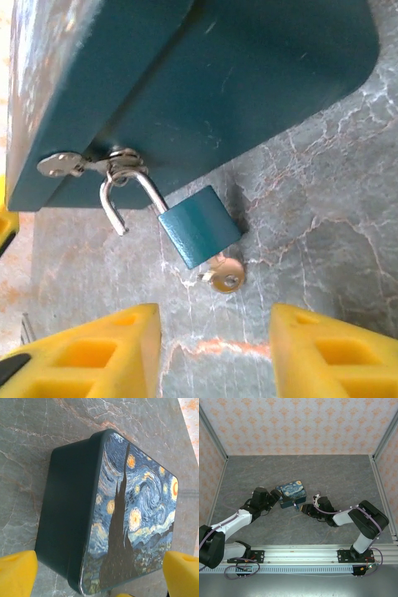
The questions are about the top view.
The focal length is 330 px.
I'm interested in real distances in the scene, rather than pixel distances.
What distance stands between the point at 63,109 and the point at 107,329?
55mm

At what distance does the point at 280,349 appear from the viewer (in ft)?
0.267

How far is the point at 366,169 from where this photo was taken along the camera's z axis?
0.089 m

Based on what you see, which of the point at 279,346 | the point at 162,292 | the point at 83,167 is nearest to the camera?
the point at 279,346

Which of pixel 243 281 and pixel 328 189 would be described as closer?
pixel 328 189

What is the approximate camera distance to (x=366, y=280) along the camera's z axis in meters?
0.087

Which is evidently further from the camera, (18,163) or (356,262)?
(18,163)

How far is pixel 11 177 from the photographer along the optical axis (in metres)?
0.144

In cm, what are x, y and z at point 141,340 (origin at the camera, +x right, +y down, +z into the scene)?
(-1.3, 3.2, 7.4)

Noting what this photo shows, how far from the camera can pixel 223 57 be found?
0.074 metres

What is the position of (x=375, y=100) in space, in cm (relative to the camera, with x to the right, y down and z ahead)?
(4.9, -2.7, 8.7)

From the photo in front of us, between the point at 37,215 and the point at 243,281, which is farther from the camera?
the point at 37,215

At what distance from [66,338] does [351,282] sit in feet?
0.247

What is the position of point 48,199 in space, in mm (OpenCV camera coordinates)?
(-69, 0, 152)

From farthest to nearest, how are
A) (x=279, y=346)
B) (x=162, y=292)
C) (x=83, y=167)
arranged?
(x=162, y=292) → (x=83, y=167) → (x=279, y=346)

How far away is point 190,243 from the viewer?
119 millimetres

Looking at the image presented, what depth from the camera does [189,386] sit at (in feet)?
0.514

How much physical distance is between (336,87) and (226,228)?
0.060m

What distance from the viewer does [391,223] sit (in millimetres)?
82

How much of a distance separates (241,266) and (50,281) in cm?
38.8

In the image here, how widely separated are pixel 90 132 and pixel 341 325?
85mm

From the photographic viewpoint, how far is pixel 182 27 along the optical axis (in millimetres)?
65

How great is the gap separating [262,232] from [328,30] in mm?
70
